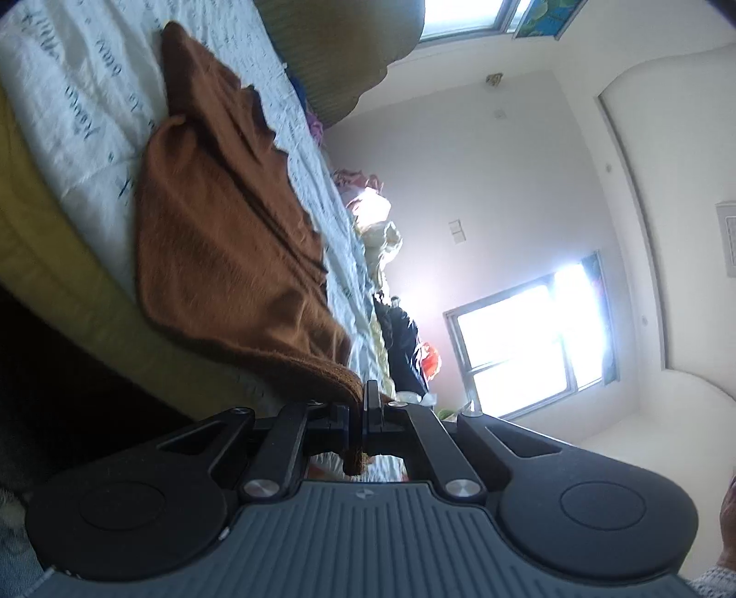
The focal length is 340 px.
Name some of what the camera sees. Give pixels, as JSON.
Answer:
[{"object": "bright window", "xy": [529, 336]}]

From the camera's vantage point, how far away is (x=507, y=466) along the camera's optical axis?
63 mm

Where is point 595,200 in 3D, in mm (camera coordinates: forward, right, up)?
(2348, 2012, 945)

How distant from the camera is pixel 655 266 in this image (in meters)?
1.996

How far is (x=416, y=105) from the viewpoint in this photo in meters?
2.408

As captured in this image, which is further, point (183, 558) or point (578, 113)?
point (578, 113)

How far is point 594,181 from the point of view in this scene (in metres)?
2.325

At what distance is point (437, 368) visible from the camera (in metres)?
1.824

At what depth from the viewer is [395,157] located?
2.474m

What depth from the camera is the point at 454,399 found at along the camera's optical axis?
268.0 centimetres

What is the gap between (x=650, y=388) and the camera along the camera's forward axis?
2.295m

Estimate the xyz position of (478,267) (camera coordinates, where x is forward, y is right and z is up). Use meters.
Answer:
(2.531, 0.898, 0.331)

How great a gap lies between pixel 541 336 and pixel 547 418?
0.782 meters

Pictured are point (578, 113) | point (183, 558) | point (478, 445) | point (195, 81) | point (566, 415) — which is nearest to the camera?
point (183, 558)

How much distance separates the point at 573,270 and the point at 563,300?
270 millimetres

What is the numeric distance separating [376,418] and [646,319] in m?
3.269

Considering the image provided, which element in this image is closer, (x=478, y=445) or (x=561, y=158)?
(x=478, y=445)

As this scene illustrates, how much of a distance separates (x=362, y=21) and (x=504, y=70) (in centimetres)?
165.0
